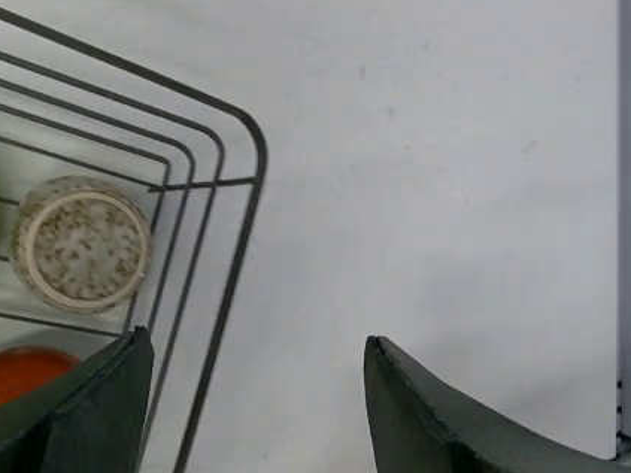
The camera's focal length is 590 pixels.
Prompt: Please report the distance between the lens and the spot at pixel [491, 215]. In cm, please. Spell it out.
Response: Fifty-one centimetres.

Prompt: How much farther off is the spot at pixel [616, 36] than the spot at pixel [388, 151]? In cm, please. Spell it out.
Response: Thirteen centimetres.

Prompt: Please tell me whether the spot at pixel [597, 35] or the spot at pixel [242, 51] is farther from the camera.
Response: The spot at pixel [597, 35].

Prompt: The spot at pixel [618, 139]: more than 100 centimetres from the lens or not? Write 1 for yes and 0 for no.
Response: 0

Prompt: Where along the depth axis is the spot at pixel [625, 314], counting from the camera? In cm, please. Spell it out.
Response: Sixty-six centimetres.

